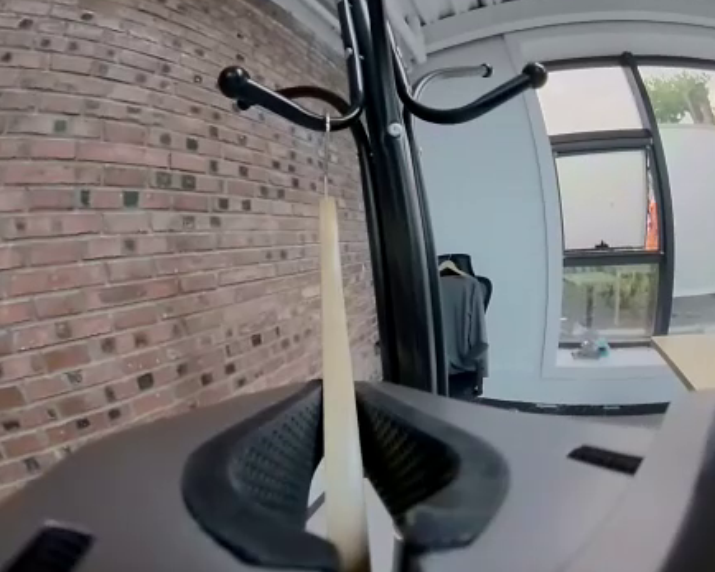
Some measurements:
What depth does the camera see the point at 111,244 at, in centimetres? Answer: about 42.0 centimetres
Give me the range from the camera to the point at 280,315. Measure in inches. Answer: about 36.0 inches
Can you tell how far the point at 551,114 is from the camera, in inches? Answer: about 55.7 inches
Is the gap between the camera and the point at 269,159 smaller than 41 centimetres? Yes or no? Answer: no
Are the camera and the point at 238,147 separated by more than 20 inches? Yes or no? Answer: yes
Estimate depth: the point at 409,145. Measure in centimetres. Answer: about 17.4 centimetres
